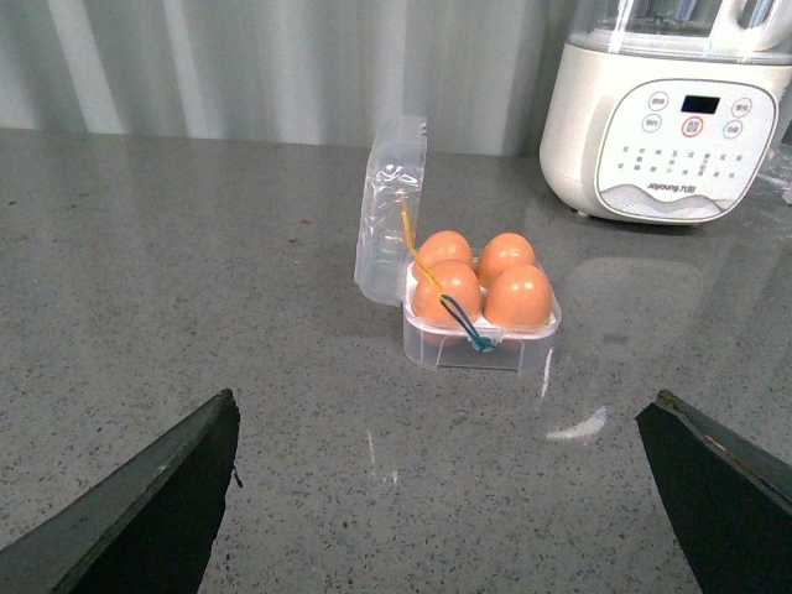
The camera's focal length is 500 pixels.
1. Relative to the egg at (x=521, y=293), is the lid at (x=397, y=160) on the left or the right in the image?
Left.
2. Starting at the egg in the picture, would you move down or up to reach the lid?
Up.
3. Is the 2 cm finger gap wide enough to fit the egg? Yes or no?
No.
